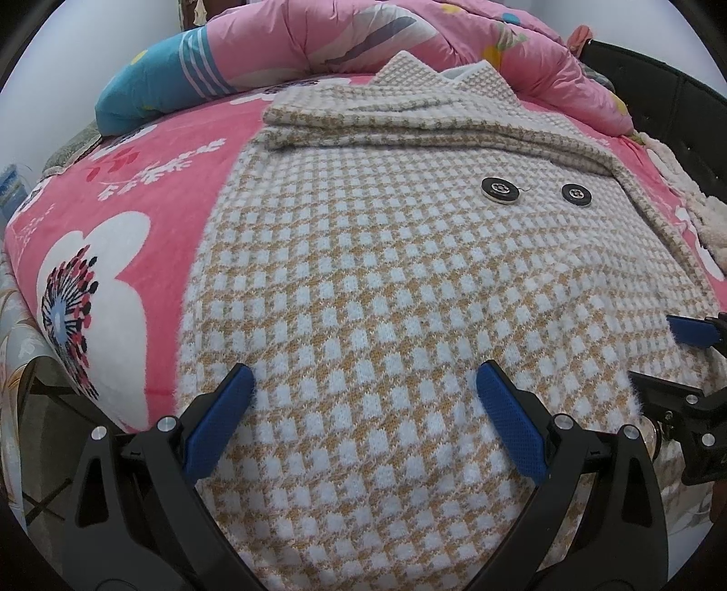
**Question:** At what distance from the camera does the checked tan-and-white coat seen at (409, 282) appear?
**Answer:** Somewhere near 12.4 cm.

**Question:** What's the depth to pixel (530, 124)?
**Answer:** 20.9 cm from the camera.

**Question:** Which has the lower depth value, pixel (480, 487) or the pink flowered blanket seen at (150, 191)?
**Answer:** Pixel (480, 487).

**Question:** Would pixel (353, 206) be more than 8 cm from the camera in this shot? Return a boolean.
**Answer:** true

